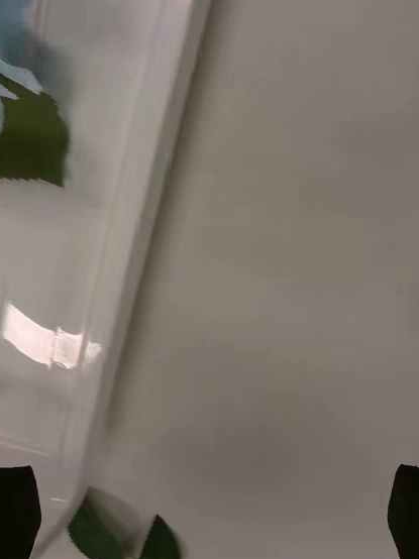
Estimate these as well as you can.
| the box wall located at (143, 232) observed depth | 9 inches. |
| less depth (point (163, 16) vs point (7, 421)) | Point (163, 16). |
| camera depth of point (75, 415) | 10 inches. |
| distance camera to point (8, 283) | 9 inches. |
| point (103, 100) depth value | 8 inches. |
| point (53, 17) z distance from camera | 7 inches. |
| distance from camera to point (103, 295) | 9 inches. |
